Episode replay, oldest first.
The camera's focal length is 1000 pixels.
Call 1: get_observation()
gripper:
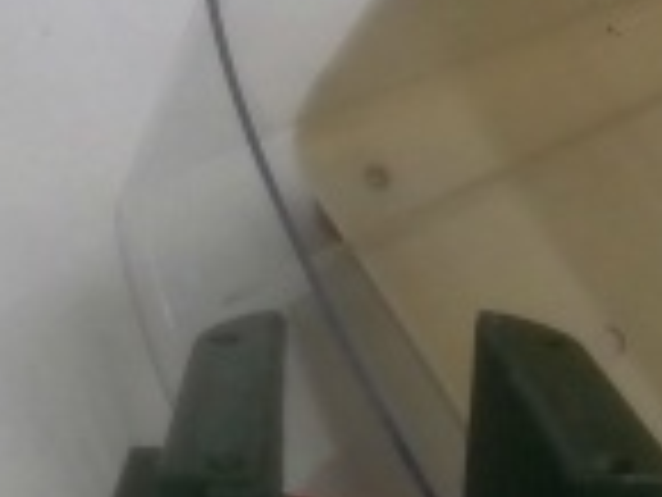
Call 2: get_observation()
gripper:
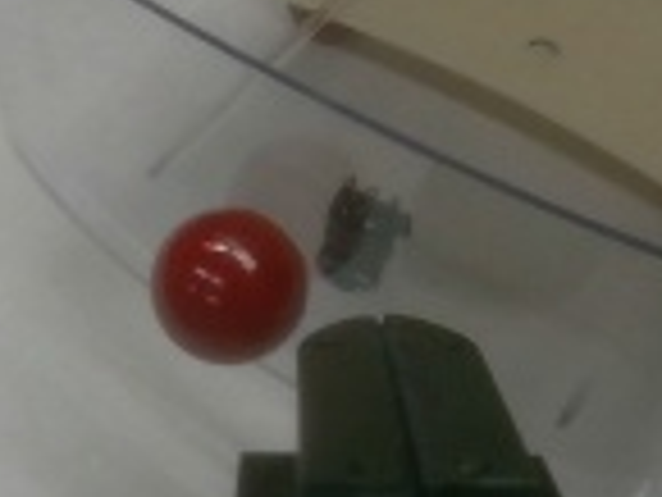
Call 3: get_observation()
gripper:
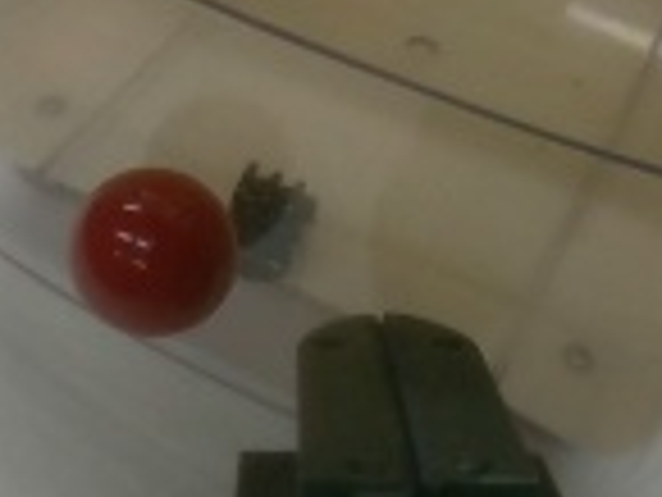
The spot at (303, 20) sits 19 centimeters from the camera.
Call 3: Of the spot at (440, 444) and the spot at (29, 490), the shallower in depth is the spot at (440, 444).
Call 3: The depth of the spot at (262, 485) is 8 centimeters.
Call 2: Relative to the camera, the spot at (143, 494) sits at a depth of 15 centimeters.
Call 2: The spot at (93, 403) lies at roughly 16 centimeters from the camera.
